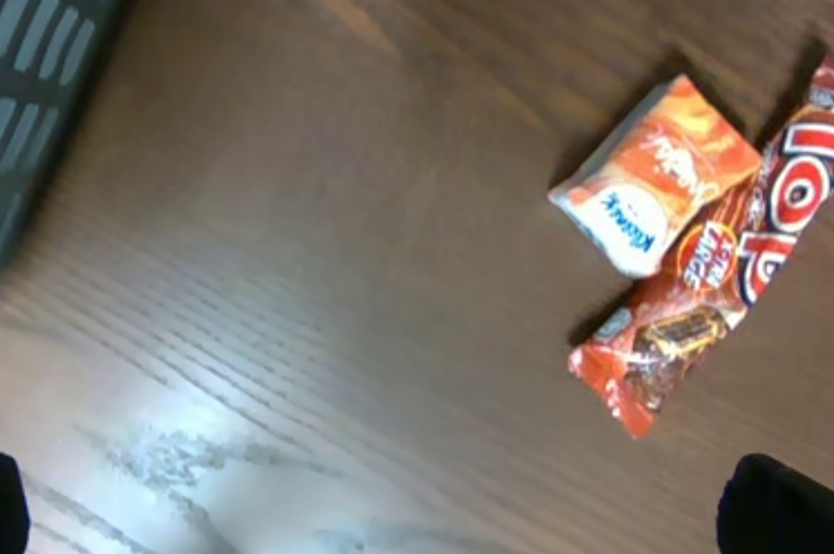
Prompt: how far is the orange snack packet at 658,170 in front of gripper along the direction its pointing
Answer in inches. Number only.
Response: 8.2

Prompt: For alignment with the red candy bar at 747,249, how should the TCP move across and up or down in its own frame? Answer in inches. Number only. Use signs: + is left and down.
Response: -6.3, 2.6

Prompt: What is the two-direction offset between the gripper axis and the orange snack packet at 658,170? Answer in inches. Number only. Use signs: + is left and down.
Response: -4.7, 1.3

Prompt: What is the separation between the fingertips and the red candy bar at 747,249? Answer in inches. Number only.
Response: 10.5

